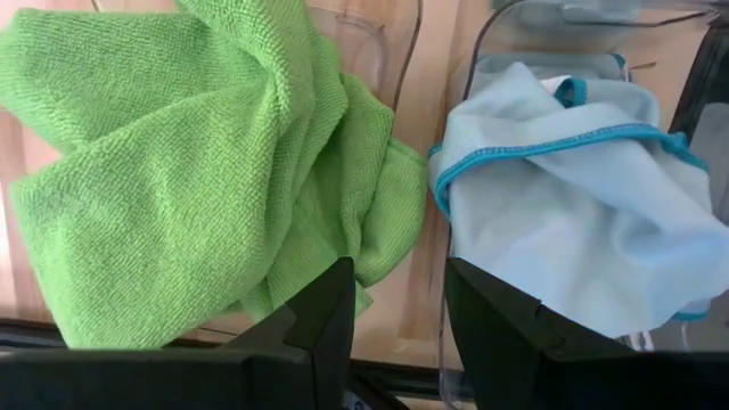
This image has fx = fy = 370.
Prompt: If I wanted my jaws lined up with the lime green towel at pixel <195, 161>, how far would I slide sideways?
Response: left 8.1 centimeters

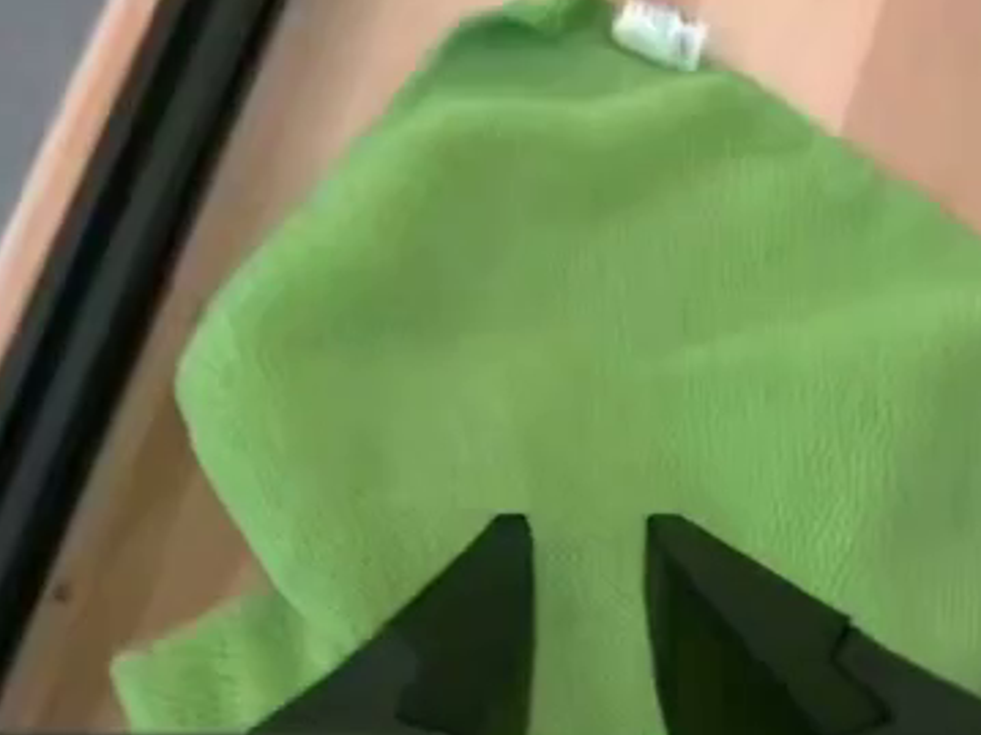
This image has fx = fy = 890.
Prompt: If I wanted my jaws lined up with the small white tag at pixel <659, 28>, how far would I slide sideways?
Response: right 2.6 centimeters

